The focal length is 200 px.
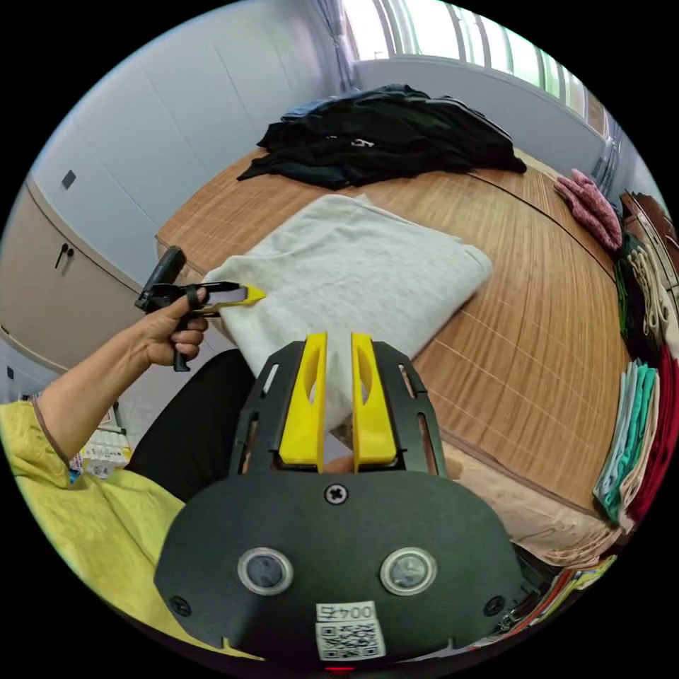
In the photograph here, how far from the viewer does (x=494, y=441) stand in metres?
0.219

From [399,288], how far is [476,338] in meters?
0.157

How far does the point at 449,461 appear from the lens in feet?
0.739

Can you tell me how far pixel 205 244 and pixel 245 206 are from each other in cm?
19.9

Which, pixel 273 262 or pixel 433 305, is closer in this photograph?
pixel 433 305

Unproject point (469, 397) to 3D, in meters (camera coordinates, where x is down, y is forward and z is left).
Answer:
(0.081, 0.250, -0.193)

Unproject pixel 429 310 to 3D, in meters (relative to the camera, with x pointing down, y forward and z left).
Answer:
(-0.045, 0.252, -0.122)

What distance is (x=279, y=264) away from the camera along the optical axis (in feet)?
1.079

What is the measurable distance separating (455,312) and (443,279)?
0.072 meters

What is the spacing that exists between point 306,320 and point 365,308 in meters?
0.084

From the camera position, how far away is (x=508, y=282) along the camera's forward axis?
0.990ft

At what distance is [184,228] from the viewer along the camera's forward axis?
2.030ft

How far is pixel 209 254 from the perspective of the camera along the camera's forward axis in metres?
0.483

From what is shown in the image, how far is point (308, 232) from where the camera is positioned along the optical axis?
36.1cm

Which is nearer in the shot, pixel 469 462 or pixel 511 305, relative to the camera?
pixel 469 462

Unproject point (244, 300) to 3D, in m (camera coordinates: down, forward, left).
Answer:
(-0.070, 0.298, 0.160)

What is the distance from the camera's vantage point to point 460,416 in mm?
244

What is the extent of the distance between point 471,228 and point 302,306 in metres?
0.442

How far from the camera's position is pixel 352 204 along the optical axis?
377 mm

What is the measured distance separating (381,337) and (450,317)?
148 mm
